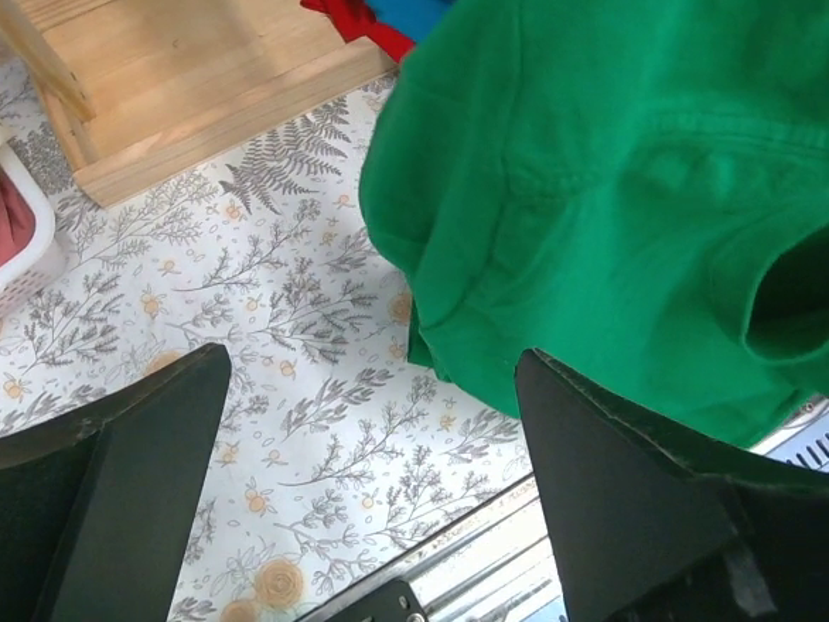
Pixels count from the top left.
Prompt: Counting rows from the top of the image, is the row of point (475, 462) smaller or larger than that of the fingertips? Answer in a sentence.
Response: The row number is larger for point (475, 462).

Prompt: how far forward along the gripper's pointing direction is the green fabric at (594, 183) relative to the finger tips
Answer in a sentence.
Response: The remaining forward travel before the fingers are even with the green fabric at (594, 183) is 34 mm.

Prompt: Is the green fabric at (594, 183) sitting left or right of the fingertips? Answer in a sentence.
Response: Compared with the jaws, the green fabric at (594, 183) is off to the right.

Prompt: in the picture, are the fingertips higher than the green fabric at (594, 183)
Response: No.

